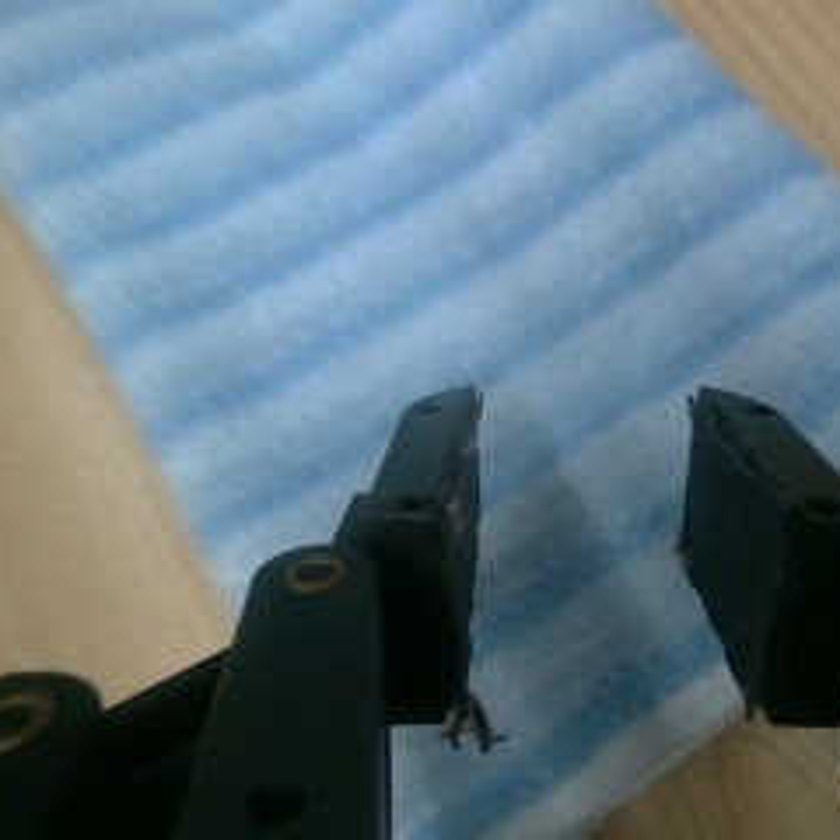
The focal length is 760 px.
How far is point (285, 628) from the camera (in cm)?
6.5
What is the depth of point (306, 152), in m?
0.17
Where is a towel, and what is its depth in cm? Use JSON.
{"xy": [369, 201], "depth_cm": 16.5}
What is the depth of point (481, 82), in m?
0.17
